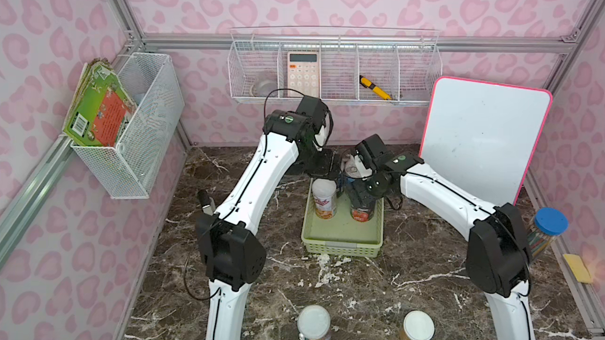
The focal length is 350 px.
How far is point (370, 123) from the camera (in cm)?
121.0
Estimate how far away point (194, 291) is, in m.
0.906
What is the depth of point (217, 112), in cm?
119.9
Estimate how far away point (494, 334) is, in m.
0.831
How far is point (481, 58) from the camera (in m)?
1.030
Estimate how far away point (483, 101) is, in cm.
87.9
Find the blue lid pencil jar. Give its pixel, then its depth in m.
(550, 222), 0.796 m
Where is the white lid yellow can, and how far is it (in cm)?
(314, 321), 71.7 cm
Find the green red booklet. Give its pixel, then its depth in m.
(101, 106), 0.744 m
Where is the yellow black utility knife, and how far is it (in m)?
(365, 83), 1.003 m
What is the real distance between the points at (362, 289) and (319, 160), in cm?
36.4
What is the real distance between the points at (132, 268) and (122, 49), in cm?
58.9
